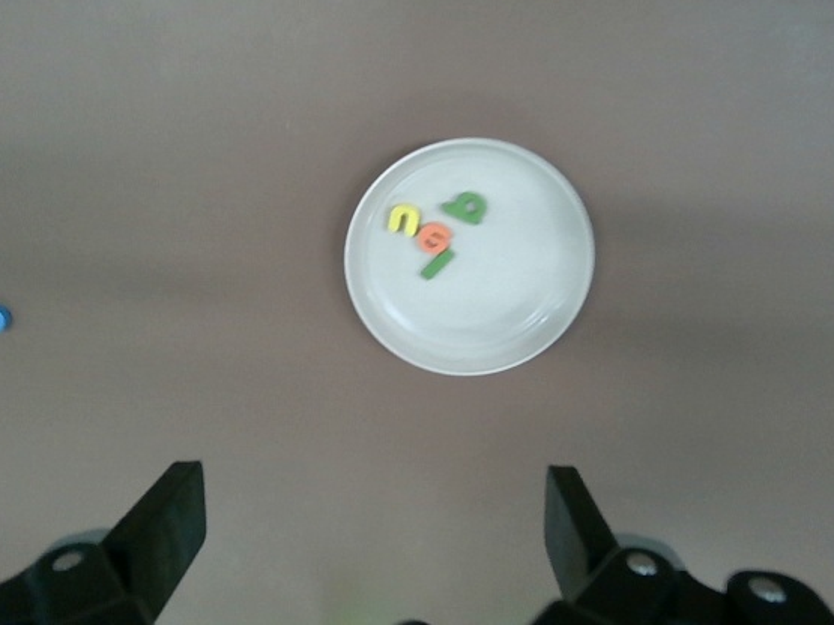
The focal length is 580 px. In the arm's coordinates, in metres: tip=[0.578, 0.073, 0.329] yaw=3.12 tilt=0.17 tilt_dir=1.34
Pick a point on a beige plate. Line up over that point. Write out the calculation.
Beige plate: at (535, 311)
Where the gripper would land: (415, 228)
Error right in the picture ~ 0.101 m
Error up in the picture ~ -0.073 m
Picture right, in the arm's axes = (cos(yaw), sin(yaw)) = (cos(3.12), sin(3.12)) = (-1.000, 0.022)
Picture up, in the arm's axes = (-sin(yaw), cos(yaw)) = (-0.022, -1.000)
Move = error right * picture right + error up * picture up = 0.101 * (-1.000, 0.022) + (-0.073) * (-0.022, -1.000) = (-0.099, 0.075) m
Goal = tip + move = (0.578, 0.073) + (-0.099, 0.075) = (0.479, 0.148) m
Distance to move = sqrt((-0.099)**2 + 0.075**2) = 0.124 m
Lined up before the move (within 0.02 m)? 0.124 >= 0.02, so no
